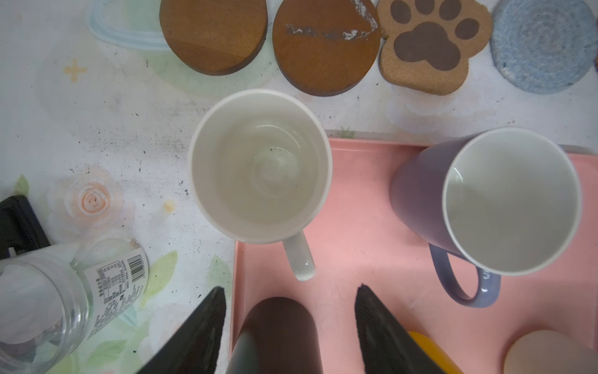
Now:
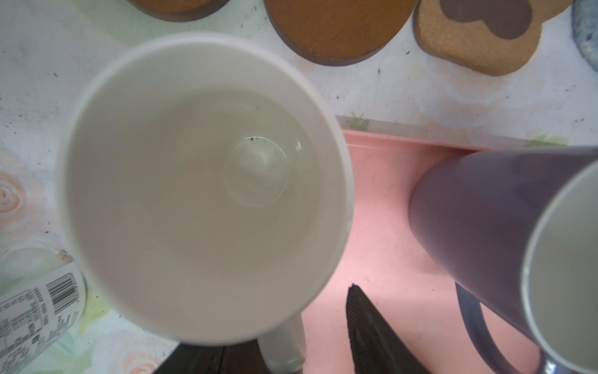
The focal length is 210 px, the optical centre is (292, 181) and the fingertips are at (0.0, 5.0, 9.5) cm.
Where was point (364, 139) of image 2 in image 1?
[351, 144]
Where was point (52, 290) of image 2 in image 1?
[131, 264]
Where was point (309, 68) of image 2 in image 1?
[309, 99]
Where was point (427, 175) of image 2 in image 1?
[400, 167]
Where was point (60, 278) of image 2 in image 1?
[134, 257]
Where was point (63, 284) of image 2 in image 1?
[136, 262]
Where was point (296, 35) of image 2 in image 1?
[299, 78]
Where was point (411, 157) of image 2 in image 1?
[387, 155]
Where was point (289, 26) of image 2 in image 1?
[294, 73]
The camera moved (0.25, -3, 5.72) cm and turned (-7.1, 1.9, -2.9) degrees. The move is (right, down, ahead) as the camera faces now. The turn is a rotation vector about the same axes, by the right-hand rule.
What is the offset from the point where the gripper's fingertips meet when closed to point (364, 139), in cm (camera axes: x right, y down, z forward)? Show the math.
Same point in image 1: (351, 144)
Lens distortion: small
With the camera's turn undone = (351, 144) rotated by (7.1, -1.9, 2.9) degrees = (348, 120)
Parallax in y = 120 - 139 = -19 px
Pixels from centre = 120 - 181 = -61 px
Depth = (focal length * move down - pixels from centre * move ahead) / parallax = (210 * (-3) - (-61) * 5.72) / (-19) = (-630 - (-348.92)) / (-19) = -281.08 / (-19) = 14.8 cm
Right of the camera ~ 5.1 cm
Down from the camera ~ -2.8 cm
From the fingertips = (right, down, depth) - fingertips = (5.1, -2.8, 14.8) - (0.0, 5.0, 9.5) = (5.1, -7.8, 5.3) cm
Between the fingers? no
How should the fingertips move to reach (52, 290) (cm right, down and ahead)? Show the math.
Same point in image 1: (131, 264)
Lens distortion: small
With the camera's turn undone = (131, 264) rotated by (7.1, -1.9, 2.9) degrees = (123, 229)
Parallax in x = 123 - 52 = 71 px
Pixels from centre = 123 - 292 = -169 px
Depth = (focal length * move right - pixels from centre * move ahead) / parallax = (210 * 0.25 - (-169) * 5.72) / 71 = (52.5 - (-966.68)) / 71 = 1019.18 / 71 = 14.4 cm
Right of the camera ~ -16.5 cm
Down from the camera ~ 7.0 cm
From the fingertips = (right, down, depth) - fingertips = (-16.5, 7.0, 14.4) - (0.0, 5.0, 9.5) = (-16.5, 2.0, 4.9) cm
Between the fingers? no
